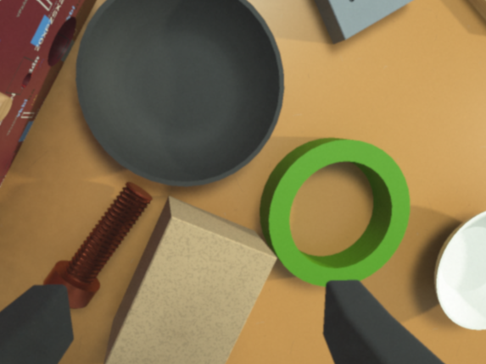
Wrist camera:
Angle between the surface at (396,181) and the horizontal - 0 deg
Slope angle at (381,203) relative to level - 90 deg
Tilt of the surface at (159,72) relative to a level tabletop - 0 deg
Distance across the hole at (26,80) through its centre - 1 cm
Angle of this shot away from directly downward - 16 deg
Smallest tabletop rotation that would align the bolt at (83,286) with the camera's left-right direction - 53 deg
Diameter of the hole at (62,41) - 3 cm
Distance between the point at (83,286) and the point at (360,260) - 19 cm
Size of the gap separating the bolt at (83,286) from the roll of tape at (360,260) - 8 cm
